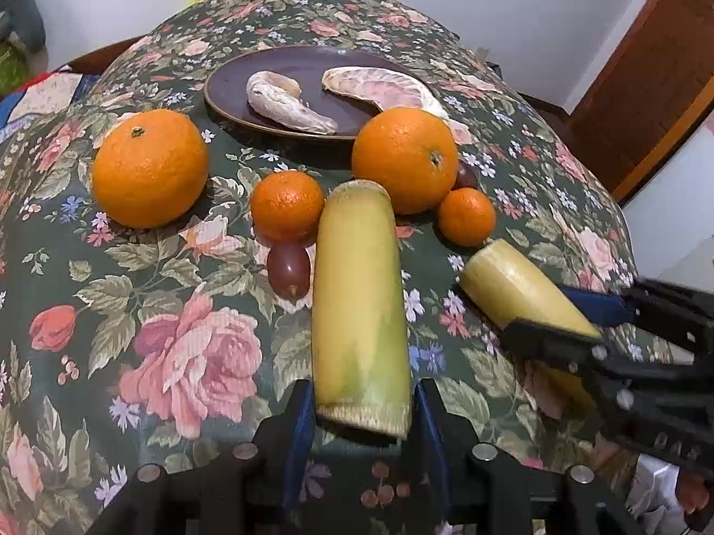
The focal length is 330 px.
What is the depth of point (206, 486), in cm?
6.0
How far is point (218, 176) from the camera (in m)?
0.172
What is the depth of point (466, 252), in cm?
18.4
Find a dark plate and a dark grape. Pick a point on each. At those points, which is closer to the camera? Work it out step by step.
Dark plate: at (226, 92), depth ~ 20.1 cm
Dark grape: at (288, 268), depth ~ 13.8 cm
Compare the depths: 13.8 < 20.1
Answer: dark grape
